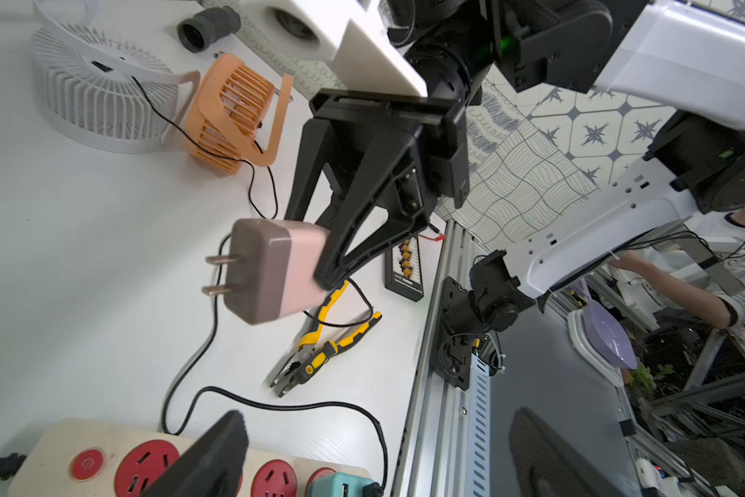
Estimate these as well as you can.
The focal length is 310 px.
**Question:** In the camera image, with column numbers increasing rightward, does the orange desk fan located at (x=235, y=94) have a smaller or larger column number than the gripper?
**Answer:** Smaller

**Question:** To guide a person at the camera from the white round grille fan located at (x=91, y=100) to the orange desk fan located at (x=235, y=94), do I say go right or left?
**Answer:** Right

